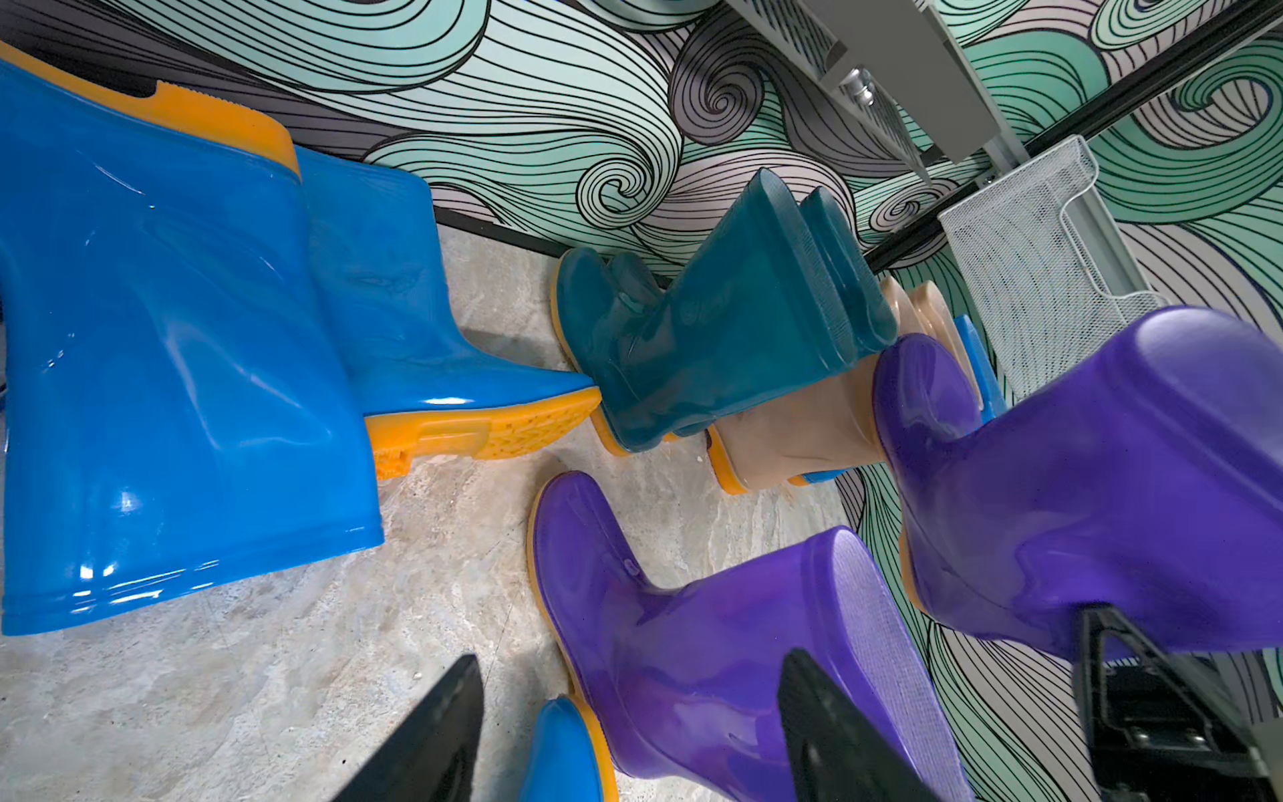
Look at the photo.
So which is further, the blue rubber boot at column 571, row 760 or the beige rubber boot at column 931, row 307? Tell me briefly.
Farther: the beige rubber boot
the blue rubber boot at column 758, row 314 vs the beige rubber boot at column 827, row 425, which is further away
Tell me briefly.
The beige rubber boot, I'd say.
